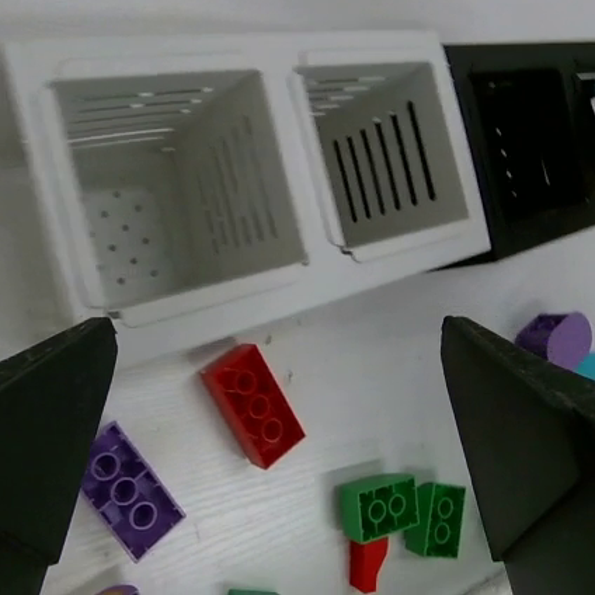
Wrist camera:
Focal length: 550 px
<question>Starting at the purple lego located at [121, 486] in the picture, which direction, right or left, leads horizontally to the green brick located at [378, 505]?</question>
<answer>right</answer>
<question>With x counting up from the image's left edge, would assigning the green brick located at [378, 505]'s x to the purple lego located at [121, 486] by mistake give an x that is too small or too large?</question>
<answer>too large</answer>
